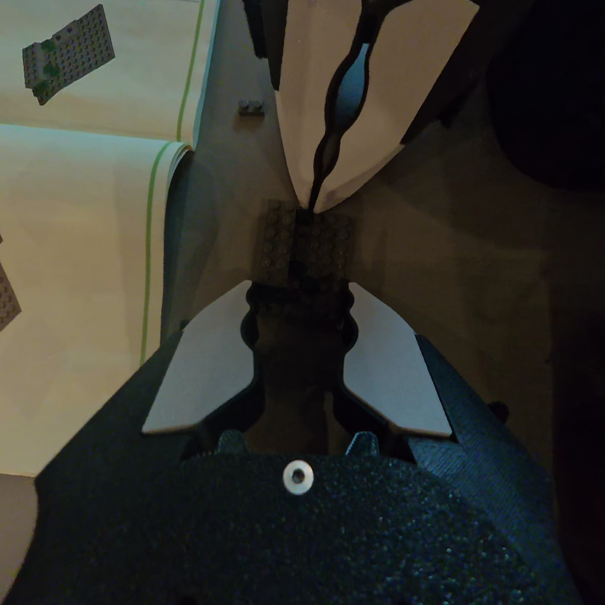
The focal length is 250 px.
Q1. Pixel x=239, y=189 — depth, in millimeters?
A1. 154 mm

Q2. Could you estimate how far pixel x=334, y=257 is from the camera, in millimeters?
A2. 147 mm

Q3. Could you check which is nearer to the camera, pixel x=129, y=415 or pixel x=24, y=444?
A3. Pixel x=129, y=415

Q4. Camera-to-pixel x=21, y=330 range, in millimeters?
A4. 133 mm

Q5. Depth to pixel x=4, y=221, please. I need it in millimeters.
A5. 129 mm

Q6. From where this photo was taken, how far away is pixel x=521, y=95, in millimeters?
A6. 148 mm

Q7. distance from pixel x=4, y=221 to pixel x=521, y=95, in millimeters?
A7. 290 mm

